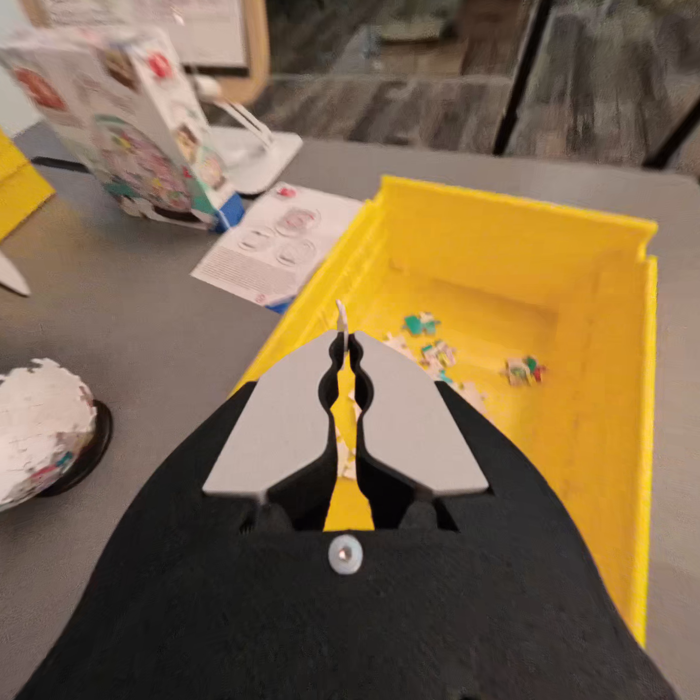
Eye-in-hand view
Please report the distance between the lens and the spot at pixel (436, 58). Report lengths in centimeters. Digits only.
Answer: 231
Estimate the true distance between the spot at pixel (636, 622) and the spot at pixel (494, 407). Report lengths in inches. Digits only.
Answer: 6
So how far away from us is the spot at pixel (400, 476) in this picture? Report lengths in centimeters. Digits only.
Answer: 7
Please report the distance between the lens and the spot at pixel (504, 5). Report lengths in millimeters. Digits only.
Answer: 2184
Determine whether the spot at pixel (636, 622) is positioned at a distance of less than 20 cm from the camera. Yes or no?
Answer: yes
